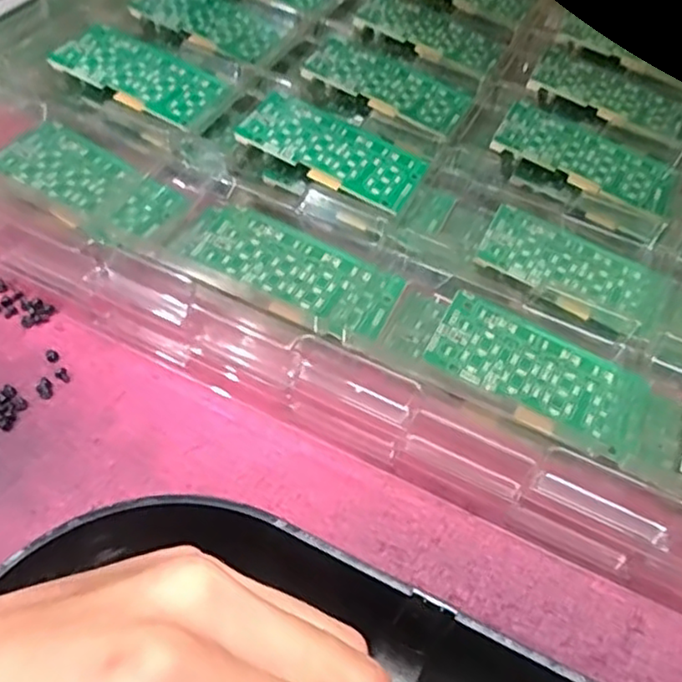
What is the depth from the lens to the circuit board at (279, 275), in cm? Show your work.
Opposite edges: (194, 225), (388, 316)
Actual size parallel to the image plane ≈ 10.1 cm
Size in the image = √((388 − 194)² + (316 − 225)²) = 214 px
Focal length ≈ 660 px
Depth = focal length × actual size ÷ size in the image = 660 × 10.1 ÷ 214 = 31.1 cm
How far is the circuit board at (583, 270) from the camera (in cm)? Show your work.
Opposite edges: (486, 228), (660, 315)
Actual size parallel to the image plane ≈ 9.6 cm
Size in the image = √((660 − 486)² + (315 − 228)²) = 195 px
Depth = focal length × actual size ÷ size in the image = 660 × 9.6 ÷ 195 = 32.5 cm
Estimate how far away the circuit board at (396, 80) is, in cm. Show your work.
Opposite edges: (315, 50), (459, 119)
Actual size parallel to the image plane ≈ 9.2 cm
Size in the image = √((459 − 315)² + (119 − 50)²) = 160 px
Depth = focal length × actual size ÷ size in the image = 660 × 9.2 ÷ 160 = 37.9 cm
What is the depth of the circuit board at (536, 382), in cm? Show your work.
Opposite edges: (438, 322), (640, 426)
Actual size parallel to the image plane ≈ 9.8 cm
Size in the image = √((640 − 438)² + (426 − 322)²) = 227 px
Depth = focal length × actual size ÷ size in the image = 660 × 9.8 ÷ 227 = 28.5 cm
